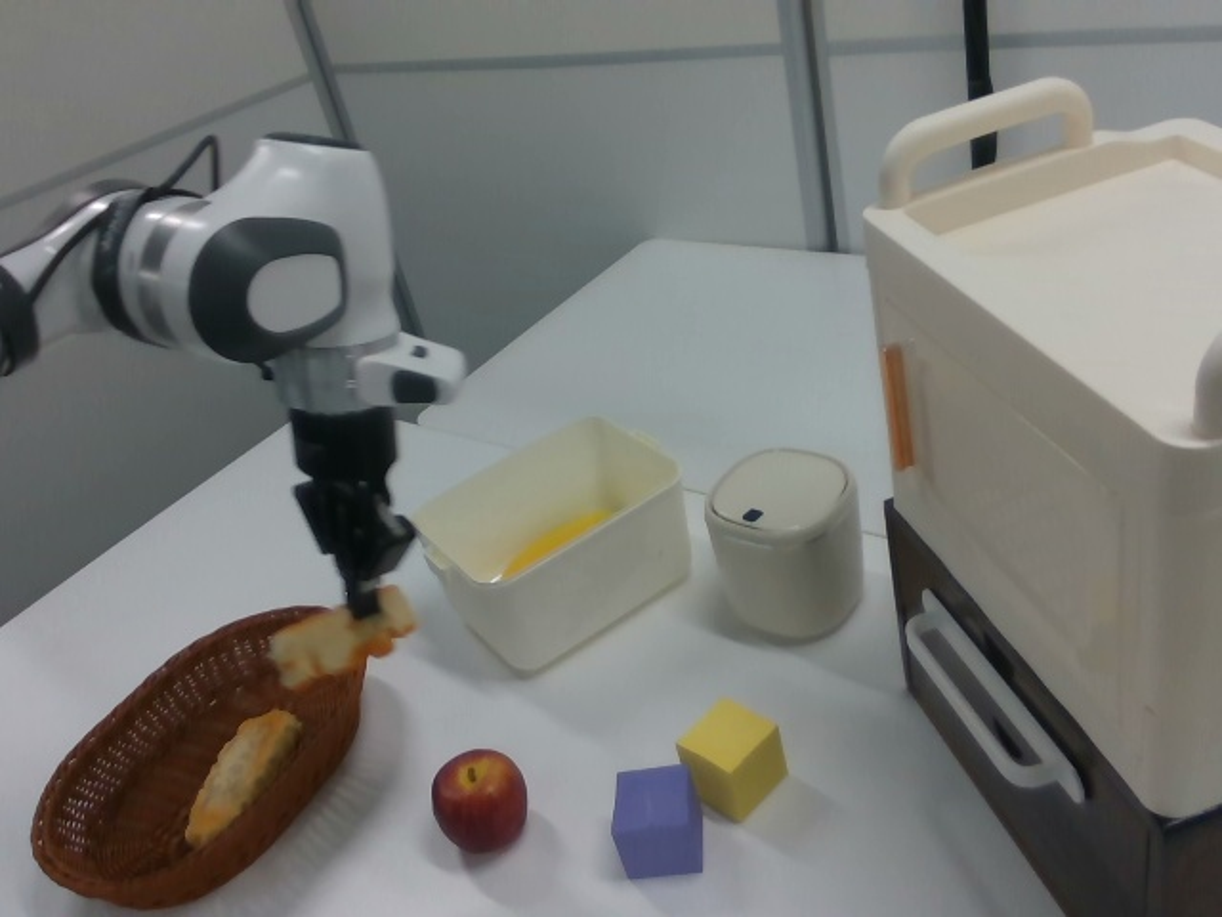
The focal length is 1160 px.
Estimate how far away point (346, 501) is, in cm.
84.7
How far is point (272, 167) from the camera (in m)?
0.728
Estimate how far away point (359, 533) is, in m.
0.856
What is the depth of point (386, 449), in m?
0.836
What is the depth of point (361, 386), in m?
0.793
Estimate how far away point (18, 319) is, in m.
0.694
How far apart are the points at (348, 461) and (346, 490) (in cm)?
3.8
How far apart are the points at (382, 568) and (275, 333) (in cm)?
22.8
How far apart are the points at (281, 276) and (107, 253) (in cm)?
11.4
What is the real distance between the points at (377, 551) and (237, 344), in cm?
20.1
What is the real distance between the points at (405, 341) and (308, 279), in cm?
12.0
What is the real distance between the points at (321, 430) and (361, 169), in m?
0.182
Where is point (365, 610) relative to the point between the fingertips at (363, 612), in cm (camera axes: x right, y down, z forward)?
0.5, -0.4, -1.8
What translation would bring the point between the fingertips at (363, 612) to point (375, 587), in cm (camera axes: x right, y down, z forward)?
1.3, -2.2, -1.9
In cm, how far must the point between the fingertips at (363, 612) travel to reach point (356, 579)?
3.8
